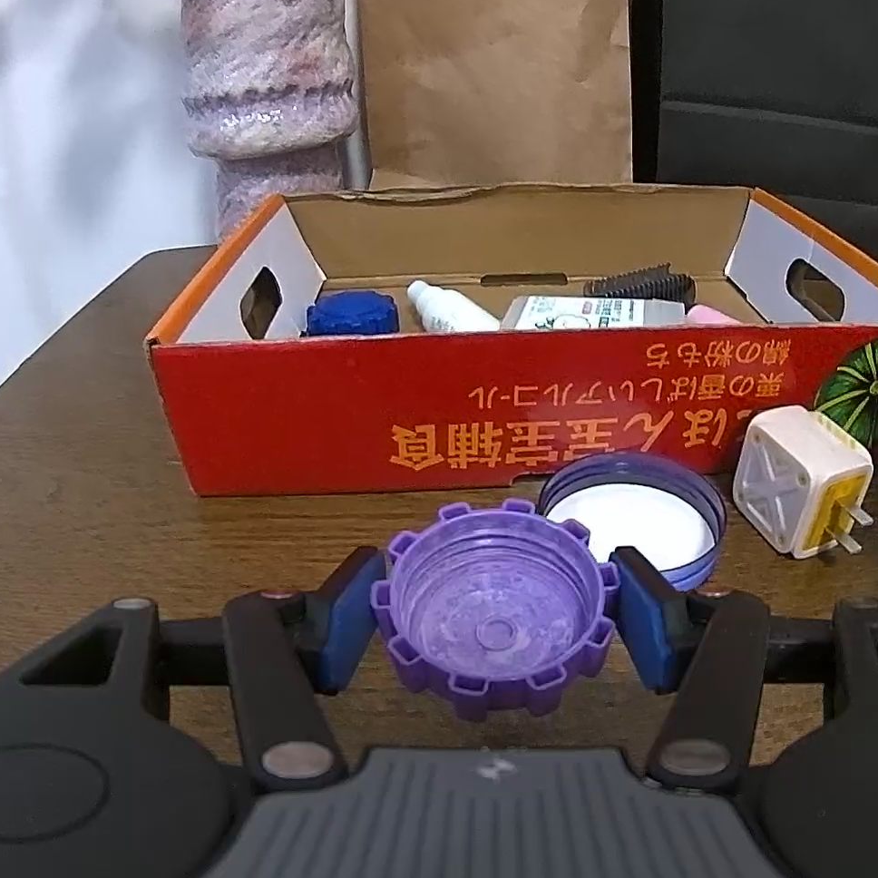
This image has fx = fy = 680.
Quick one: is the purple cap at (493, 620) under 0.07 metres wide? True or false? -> true
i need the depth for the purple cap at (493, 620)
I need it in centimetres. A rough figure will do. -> about 14 centimetres
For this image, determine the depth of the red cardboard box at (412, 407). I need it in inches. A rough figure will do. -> about 9 inches
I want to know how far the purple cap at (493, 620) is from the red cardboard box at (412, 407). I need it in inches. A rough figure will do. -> about 5 inches
